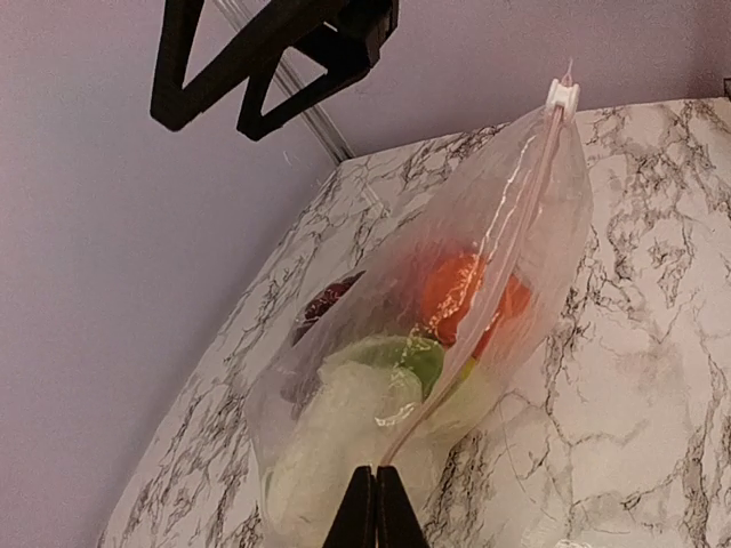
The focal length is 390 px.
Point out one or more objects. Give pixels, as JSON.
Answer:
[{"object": "white zip slider", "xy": [562, 93]}, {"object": "white cauliflower", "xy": [332, 438]}]

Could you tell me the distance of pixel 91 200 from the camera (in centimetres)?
45.0

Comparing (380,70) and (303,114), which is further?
(303,114)

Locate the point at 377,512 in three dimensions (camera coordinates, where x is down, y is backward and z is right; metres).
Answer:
(0.049, -0.072, 0.001)

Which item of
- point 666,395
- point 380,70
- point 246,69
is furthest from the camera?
point 380,70

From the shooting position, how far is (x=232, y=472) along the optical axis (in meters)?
0.361

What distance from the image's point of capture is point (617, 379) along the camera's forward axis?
0.745 feet

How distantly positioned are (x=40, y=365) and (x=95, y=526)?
0.268m

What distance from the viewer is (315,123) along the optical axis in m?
0.743

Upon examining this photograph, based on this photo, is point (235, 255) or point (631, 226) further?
point (235, 255)

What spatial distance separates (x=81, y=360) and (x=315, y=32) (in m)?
0.525

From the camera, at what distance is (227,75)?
10.7cm

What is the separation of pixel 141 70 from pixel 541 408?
0.704 metres

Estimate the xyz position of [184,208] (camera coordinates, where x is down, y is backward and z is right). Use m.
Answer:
(-0.118, -0.562, -0.302)

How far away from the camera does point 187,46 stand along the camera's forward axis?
107mm

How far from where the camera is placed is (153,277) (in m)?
0.526

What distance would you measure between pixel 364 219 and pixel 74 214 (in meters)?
0.433

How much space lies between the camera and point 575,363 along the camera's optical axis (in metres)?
0.255
